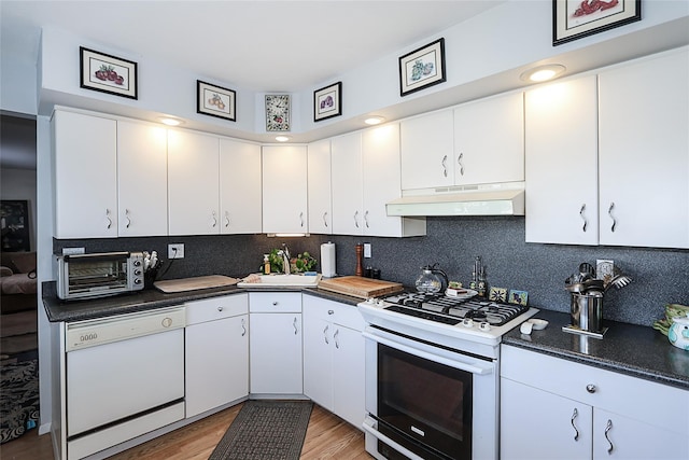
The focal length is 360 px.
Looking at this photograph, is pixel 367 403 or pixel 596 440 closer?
pixel 596 440

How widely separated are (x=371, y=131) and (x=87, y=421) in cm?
257

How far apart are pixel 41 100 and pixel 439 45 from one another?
238cm

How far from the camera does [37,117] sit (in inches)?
97.1

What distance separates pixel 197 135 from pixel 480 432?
8.96 feet

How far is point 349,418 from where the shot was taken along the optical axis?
7.90 feet

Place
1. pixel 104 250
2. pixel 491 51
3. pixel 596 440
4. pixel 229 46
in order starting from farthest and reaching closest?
pixel 104 250
pixel 229 46
pixel 491 51
pixel 596 440

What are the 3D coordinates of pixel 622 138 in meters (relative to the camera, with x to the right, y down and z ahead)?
(1.24, -0.41, 1.59)

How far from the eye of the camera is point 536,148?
185 centimetres

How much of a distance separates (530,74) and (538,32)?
0.65 feet

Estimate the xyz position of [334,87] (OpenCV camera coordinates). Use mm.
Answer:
(-75, -1038, 2605)

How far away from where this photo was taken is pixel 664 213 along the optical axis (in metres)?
1.50

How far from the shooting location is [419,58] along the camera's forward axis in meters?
2.08

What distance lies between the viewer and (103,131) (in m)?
2.36

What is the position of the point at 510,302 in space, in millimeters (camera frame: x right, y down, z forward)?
(1018, 441, 2184)

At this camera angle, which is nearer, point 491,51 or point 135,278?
point 491,51

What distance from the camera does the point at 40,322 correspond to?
8.25ft

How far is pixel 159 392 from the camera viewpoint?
7.60ft

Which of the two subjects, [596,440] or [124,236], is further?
[124,236]

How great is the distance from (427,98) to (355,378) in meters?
1.82

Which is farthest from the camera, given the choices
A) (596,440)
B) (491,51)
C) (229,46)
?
(229,46)

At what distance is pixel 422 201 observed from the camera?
86.8 inches

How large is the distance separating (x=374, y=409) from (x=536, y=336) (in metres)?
1.07
